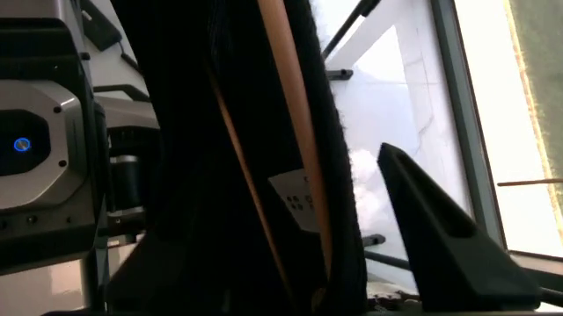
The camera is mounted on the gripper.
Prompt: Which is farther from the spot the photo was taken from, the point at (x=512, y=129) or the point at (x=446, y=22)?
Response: the point at (x=446, y=22)

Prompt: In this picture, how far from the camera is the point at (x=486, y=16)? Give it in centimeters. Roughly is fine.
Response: 124 cm

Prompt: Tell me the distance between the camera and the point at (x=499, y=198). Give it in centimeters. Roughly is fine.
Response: 123 cm

